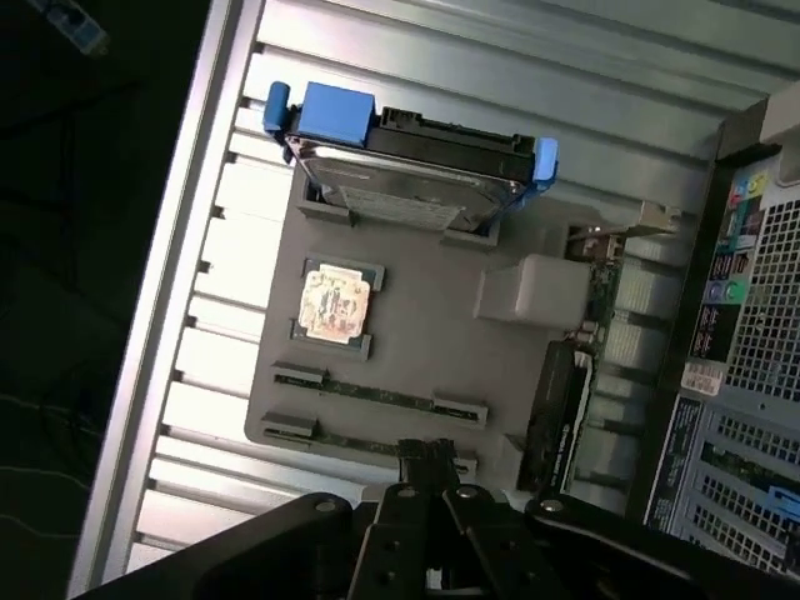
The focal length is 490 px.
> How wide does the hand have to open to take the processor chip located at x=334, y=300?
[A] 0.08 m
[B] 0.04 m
[B]
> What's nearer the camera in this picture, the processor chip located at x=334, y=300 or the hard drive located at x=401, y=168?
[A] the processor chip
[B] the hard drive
[B]
